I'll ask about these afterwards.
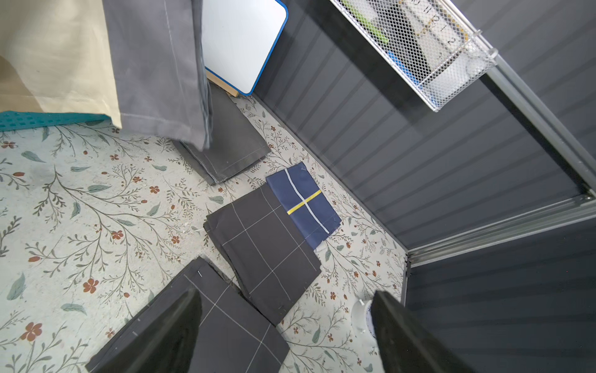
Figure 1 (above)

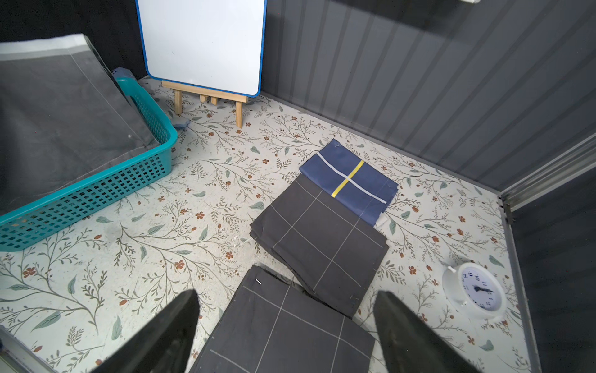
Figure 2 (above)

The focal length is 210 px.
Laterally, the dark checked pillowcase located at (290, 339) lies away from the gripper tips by 0.1 cm right.
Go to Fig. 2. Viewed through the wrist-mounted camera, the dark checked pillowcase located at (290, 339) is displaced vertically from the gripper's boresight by 25.8 cm down.
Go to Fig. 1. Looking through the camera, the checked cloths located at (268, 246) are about 45.5 cm away.
